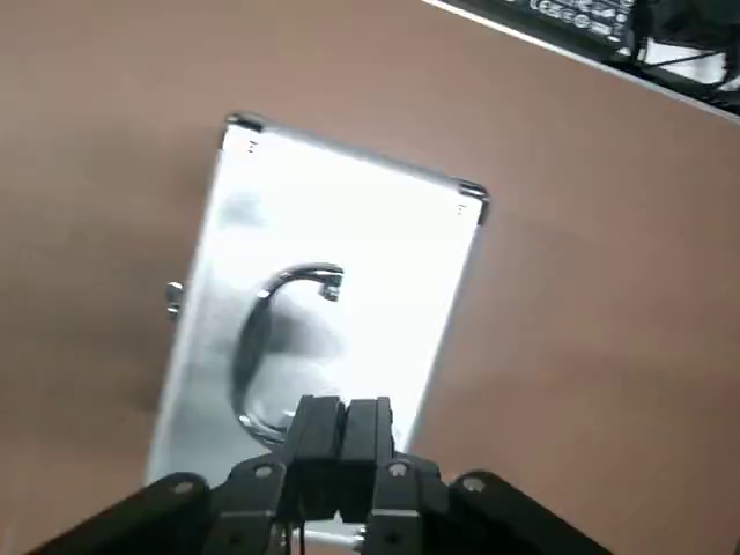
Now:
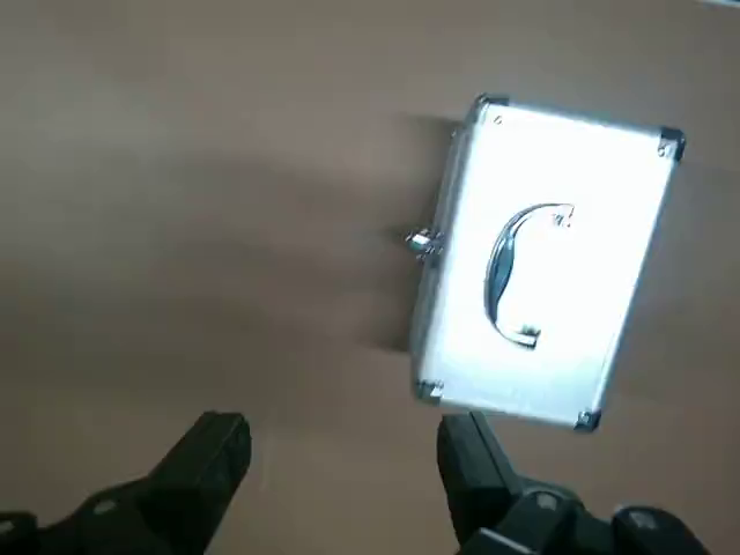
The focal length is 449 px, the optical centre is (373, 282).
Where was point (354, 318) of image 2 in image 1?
[112, 378]
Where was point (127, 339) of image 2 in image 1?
out of view
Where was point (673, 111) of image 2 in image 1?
[502, 161]
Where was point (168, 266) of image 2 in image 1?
out of view
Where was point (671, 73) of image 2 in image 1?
[500, 119]
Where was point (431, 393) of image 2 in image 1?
hidden
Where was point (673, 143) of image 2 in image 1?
[476, 203]
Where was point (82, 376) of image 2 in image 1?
out of view
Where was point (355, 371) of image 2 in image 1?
[112, 445]
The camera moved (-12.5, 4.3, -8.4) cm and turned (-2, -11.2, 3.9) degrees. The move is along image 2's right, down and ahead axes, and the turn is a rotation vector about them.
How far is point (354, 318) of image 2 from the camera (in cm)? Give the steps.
In image 1: (112, 378)
Lens distortion: small
With the camera's turn undone = (112, 378) rotated by (2, 11.2, -3.9) degrees = (226, 367)
Parallax in x = 226 − 354 = -128 px
Pixels from centre = 226 − 373 = -147 px
Depth = (focal length × move right − pixels from centre × move ahead) ÷ parallax = (449 × (-12.5) − (-147) × (-8.4)) ÷ (-128) = (-5612.5 − 1234.8) ÷ (-128) = -6847.3 ÷ (-128) = 53.5 cm
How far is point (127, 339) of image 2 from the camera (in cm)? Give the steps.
In image 1: out of view, so can't triangulate
Estimated depth ≈ 55.0 cm
